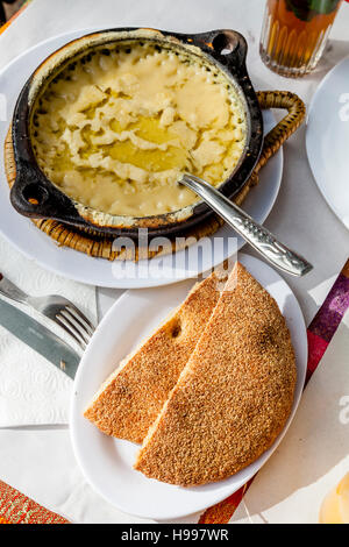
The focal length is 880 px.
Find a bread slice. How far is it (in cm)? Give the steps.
Location: (226, 391)
Edges: (179, 484), (270, 296)
Size in pixels = √((270 - 179)² + (484 - 296)²) = 209 px
True size ≈ 17.3 cm
Depth = focal length · true size / size in pixels = 880 · 17.3 / 209 = 72.8 cm
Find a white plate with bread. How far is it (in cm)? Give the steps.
Location: (187, 390)
Edges: (101, 495), (280, 278)
Size in pixels = √((280 - 101)² + (495 - 278)²) = 281 px
True size ≈ 23.4 cm
Depth = focal length · true size / size in pixels = 880 · 23.4 / 281 = 73.3 cm
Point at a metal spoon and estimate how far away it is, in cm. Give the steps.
Location: (249, 228)
Edges: (184, 175), (305, 274)
Size in pixels = √((305 - 184)² + (274 - 175)²) = 156 px
True size ≈ 13.3 cm
Depth = focal length · true size / size in pixels = 880 · 13.3 / 156 = 75.0 cm
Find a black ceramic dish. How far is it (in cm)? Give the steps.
Location: (83, 217)
Edges: (11, 196), (246, 72)
Size in pixels = √((246 - 11)² + (196 - 72)²) = 266 px
True size ≈ 22.8 cm
Depth = focal length · true size / size in pixels = 880 · 22.8 / 266 = 75.4 cm
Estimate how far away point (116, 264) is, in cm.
78.8
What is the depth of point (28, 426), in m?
0.76
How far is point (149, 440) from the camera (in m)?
0.72
